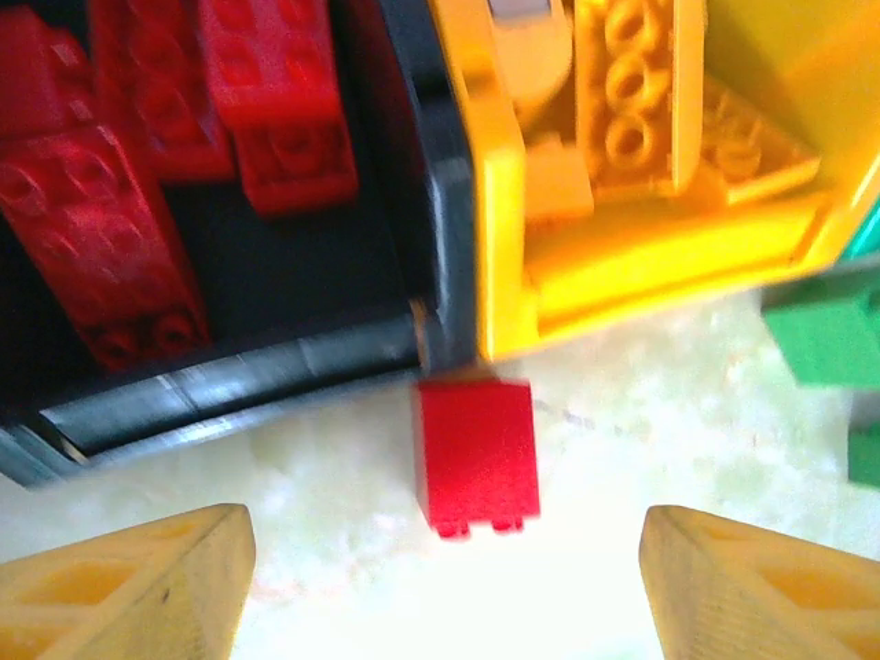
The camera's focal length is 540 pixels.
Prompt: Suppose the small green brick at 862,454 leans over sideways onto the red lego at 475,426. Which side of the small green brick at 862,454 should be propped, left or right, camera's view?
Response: Left

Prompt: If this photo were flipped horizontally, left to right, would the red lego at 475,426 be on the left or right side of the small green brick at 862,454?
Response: Right

